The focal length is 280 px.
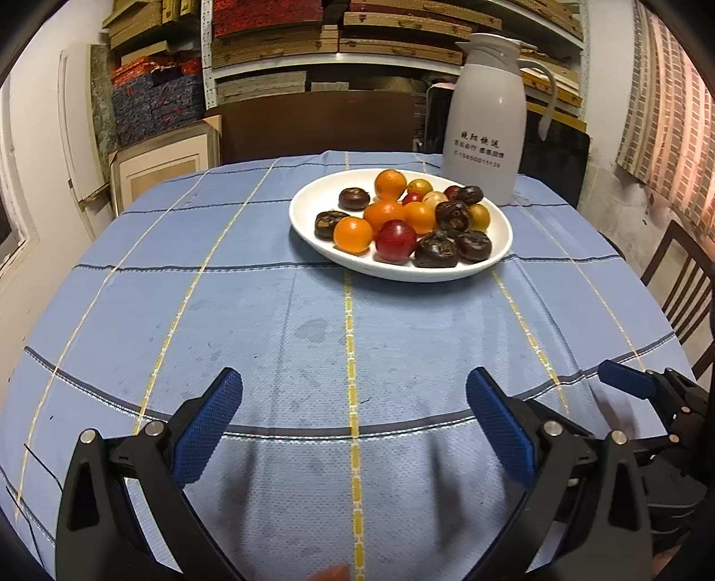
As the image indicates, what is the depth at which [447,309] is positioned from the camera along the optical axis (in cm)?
22.8

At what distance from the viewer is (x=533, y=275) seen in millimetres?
267

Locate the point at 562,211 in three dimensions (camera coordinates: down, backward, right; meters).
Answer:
(-0.156, -0.391, 0.394)

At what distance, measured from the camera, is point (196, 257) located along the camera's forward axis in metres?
0.283

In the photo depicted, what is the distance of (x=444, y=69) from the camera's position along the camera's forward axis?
848 mm

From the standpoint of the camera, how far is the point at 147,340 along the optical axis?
194mm

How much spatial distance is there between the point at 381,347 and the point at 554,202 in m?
0.489

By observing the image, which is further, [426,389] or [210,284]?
[210,284]

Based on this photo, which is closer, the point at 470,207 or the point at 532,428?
the point at 532,428

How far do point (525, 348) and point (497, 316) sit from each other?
0.131 feet

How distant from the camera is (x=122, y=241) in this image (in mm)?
318

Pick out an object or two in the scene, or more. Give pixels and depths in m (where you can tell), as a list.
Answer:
- dark red round fruit [395, 240]: 0.238 m
- blue checked tablecloth [268, 321]: 0.215 m
- white oval ceramic plate [308, 223]

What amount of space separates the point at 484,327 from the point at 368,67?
1.224 metres

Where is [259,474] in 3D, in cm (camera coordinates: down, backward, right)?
(10.5, -12.9, -5.4)

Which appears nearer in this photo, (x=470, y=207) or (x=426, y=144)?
(x=470, y=207)

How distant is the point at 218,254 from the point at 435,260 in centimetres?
23.3

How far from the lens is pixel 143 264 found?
0.899 ft

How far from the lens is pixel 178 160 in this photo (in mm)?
917
